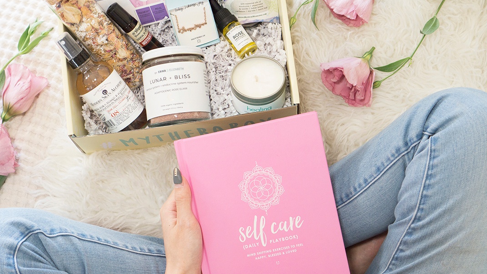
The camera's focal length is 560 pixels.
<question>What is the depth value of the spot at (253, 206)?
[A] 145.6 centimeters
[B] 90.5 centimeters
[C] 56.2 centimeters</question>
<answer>C</answer>
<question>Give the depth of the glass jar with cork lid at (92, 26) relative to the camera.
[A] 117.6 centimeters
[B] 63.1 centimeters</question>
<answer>B</answer>
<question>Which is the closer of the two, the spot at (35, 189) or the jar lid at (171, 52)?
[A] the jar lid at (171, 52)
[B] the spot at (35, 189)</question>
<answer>A</answer>
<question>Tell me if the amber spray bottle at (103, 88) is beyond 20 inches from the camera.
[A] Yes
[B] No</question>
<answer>A</answer>
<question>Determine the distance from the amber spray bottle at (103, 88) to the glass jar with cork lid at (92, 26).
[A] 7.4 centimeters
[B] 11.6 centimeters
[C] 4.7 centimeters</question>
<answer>A</answer>
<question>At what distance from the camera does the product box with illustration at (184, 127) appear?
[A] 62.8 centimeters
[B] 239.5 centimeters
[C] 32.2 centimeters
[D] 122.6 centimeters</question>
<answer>A</answer>
